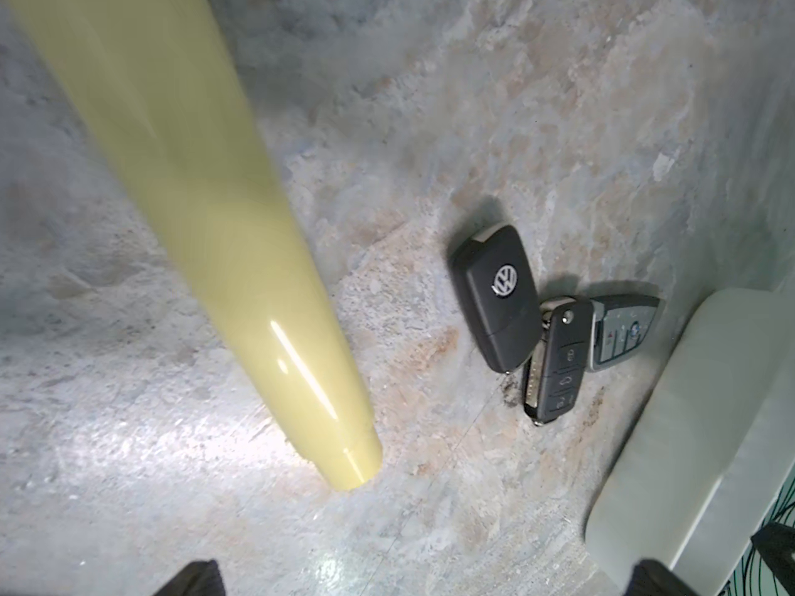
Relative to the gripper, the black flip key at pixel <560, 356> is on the right.
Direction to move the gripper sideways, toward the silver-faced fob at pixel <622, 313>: right.
